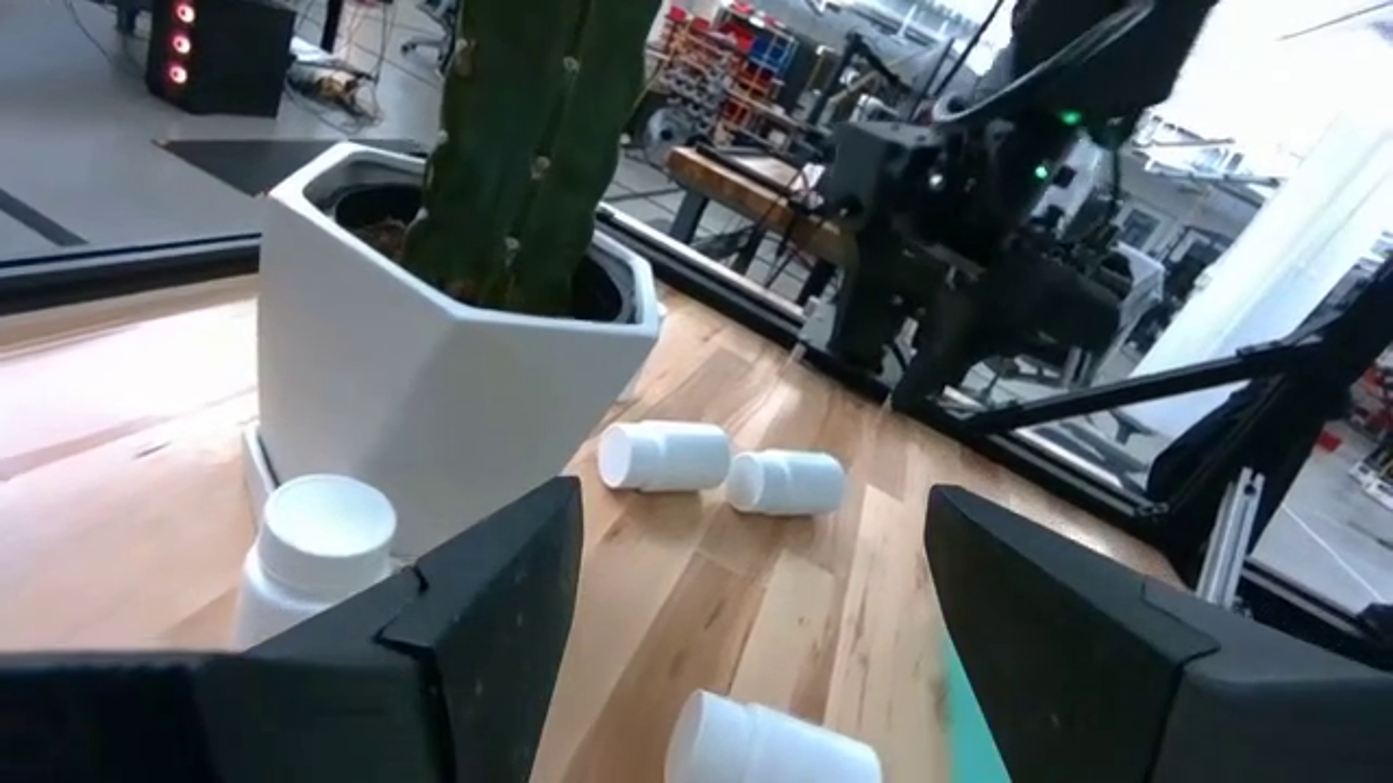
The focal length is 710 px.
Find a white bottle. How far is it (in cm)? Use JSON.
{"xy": [316, 557], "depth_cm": 19.2}
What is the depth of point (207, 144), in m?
2.699
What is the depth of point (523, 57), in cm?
20.5
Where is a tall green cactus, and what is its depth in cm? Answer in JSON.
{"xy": [545, 75], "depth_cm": 20.9}
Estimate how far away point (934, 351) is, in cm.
35.7
